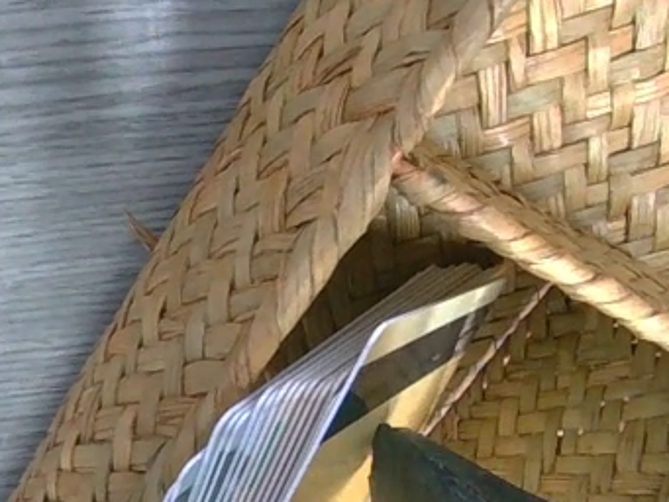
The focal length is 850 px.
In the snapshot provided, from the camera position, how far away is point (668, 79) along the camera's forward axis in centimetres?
17.0

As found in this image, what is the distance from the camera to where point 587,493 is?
0.620 feet

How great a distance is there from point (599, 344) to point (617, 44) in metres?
0.07

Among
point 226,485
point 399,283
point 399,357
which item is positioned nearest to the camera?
point 226,485

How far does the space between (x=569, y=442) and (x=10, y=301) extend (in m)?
0.12

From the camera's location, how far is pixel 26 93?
15.1 cm

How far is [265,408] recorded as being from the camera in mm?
124

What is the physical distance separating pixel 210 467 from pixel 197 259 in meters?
0.04

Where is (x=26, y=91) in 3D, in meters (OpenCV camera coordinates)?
(-0.056, -0.030, 0.151)

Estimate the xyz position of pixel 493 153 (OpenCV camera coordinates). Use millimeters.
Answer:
(27, -17, 160)

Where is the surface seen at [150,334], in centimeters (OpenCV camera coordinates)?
(-3.4, 1.5, 15.3)

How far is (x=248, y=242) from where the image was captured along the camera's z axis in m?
0.13

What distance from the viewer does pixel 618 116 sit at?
0.550ft

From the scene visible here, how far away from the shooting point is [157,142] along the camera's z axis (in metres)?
0.16

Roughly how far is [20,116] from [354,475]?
0.09 metres

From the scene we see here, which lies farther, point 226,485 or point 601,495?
point 601,495

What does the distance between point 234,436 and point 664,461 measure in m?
0.10

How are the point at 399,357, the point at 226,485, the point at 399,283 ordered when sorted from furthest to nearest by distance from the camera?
the point at 399,283 → the point at 399,357 → the point at 226,485

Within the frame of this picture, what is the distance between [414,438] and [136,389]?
0.05 metres

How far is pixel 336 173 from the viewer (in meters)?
0.12

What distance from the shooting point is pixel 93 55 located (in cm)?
15.2

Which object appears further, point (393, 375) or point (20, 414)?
point (20, 414)

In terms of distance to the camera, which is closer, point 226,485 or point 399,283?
point 226,485
